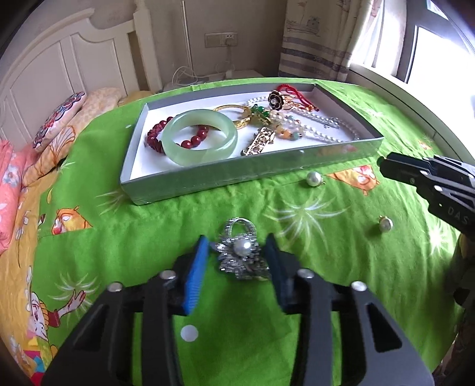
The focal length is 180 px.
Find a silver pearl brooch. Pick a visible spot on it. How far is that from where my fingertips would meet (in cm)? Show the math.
Where the fingertips would meet: at (236, 243), depth ≈ 13.1 cm
Silver pearl brooch: at (240, 257), depth ≈ 11.4 cm
Ahead = object depth - fingertip depth = 11.4 - 13.1 = -1.7 cm
Right of the fingertips ≈ 0.2 cm
Down from the fingertips ≈ 0.6 cm
Distance = √(ahead² + right² + down²) = √((-1.7)² + 0.2² + 0.6²) = 1.8 cm
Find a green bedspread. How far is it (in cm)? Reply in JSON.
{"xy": [245, 343], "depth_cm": 8.6}
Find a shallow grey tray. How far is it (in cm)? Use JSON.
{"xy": [162, 185], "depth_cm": 13.9}
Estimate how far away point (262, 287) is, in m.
0.11
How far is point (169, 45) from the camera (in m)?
0.66
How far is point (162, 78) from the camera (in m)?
0.78
